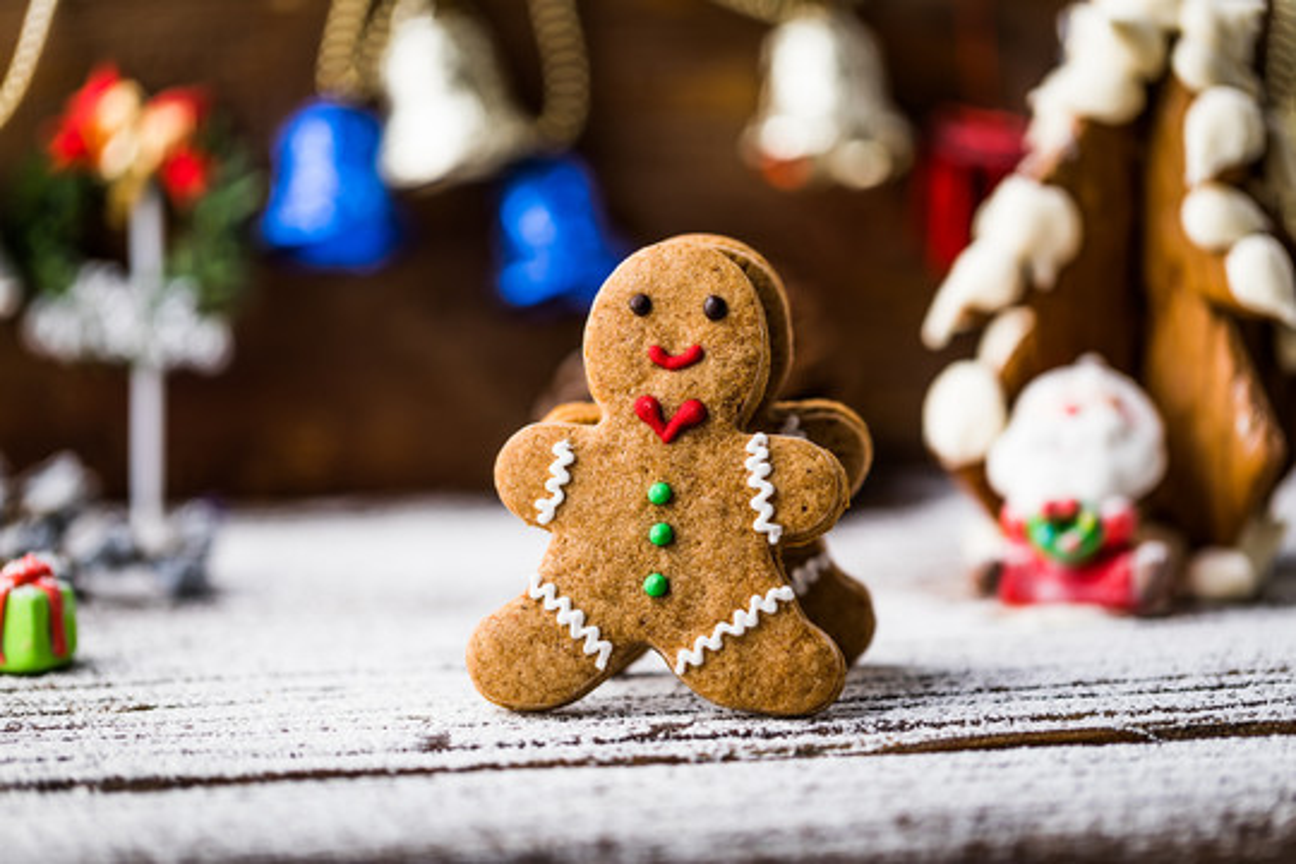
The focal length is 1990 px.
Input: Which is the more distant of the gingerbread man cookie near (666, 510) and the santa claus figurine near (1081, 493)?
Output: The santa claus figurine.
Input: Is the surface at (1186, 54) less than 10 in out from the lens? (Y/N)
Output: N.
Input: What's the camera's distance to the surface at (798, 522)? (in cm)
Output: 40 cm.
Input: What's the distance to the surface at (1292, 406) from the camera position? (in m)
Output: That's 0.55 m.
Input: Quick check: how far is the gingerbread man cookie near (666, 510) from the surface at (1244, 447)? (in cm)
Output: Approximately 19 cm.
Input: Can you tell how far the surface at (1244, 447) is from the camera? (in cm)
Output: 52 cm or so.
